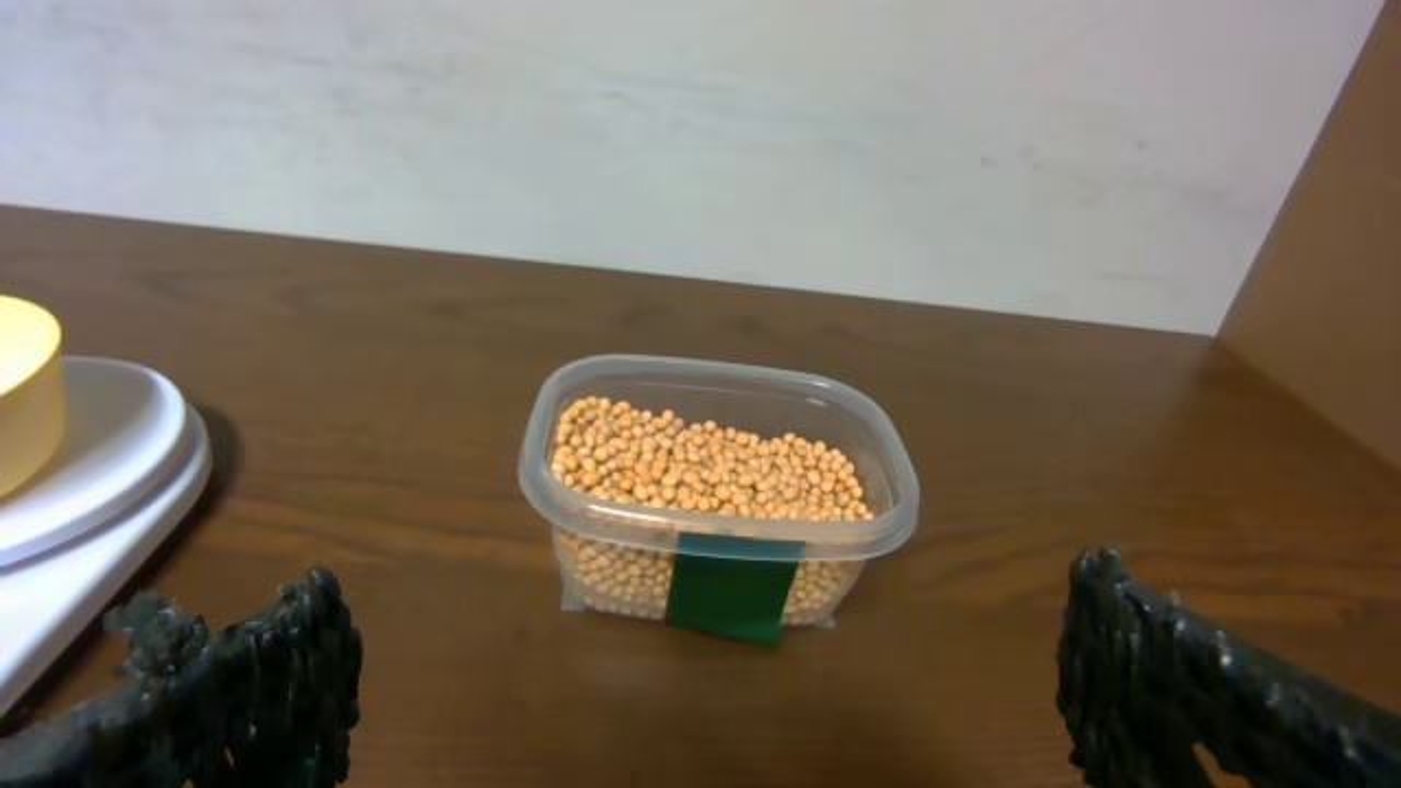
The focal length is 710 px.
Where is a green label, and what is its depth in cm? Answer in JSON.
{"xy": [727, 598], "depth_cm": 27.7}
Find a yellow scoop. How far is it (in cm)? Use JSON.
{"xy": [31, 360], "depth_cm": 26.1}
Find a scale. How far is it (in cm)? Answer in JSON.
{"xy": [95, 511], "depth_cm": 26.9}
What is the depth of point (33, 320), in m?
0.284
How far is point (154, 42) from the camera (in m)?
0.509
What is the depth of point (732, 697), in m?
0.272
